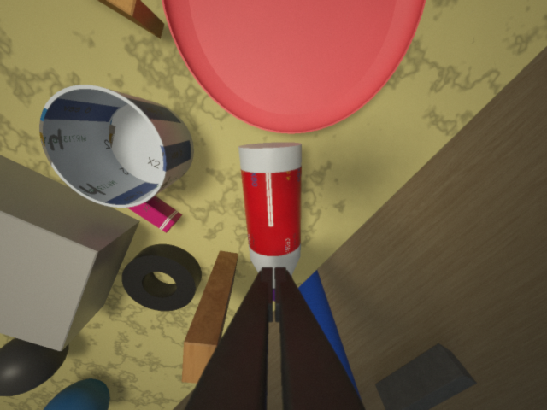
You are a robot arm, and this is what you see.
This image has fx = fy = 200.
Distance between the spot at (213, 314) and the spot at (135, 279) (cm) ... 10.4
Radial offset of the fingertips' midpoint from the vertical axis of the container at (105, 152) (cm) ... 12.1
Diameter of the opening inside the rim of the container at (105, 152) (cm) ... 6.4
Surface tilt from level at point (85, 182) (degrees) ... 89
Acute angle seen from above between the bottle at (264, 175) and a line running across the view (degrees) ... 88
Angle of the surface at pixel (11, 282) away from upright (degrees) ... 90
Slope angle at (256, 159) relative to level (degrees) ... 24
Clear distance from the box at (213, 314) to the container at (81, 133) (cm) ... 7.7
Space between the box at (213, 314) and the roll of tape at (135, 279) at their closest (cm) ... 1.5
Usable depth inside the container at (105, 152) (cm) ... 4.6
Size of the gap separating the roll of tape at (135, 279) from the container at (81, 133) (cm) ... 6.1
